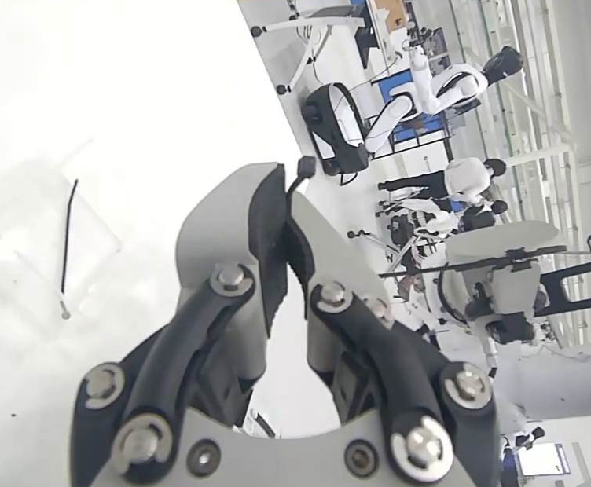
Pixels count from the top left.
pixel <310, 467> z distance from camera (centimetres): 6
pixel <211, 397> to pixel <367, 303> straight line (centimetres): 4
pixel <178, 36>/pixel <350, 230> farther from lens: pixel <350, 230>
